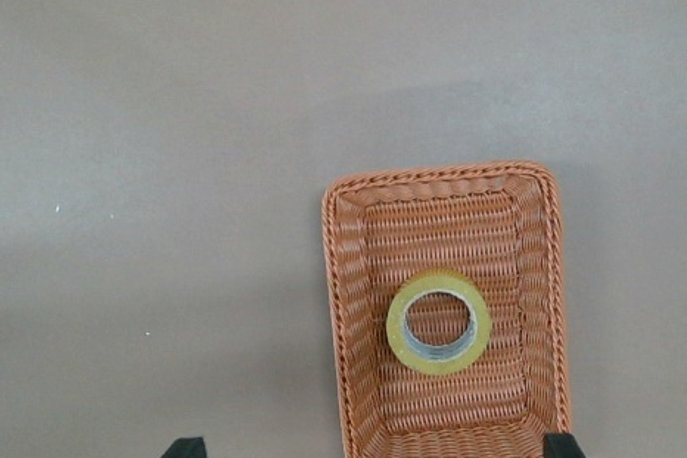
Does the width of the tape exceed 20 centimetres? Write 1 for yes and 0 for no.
0
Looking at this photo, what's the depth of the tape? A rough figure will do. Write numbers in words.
Sixty-two centimetres
